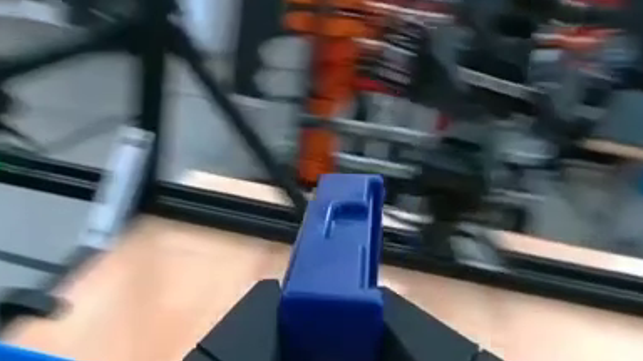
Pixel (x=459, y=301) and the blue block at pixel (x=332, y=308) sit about 0.54 metres from each other.
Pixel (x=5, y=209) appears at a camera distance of 2.23 metres.
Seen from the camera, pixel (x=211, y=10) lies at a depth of 4.06 metres.
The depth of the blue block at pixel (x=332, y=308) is 0.08 metres.
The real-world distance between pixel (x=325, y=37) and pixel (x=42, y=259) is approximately 1.51 metres.
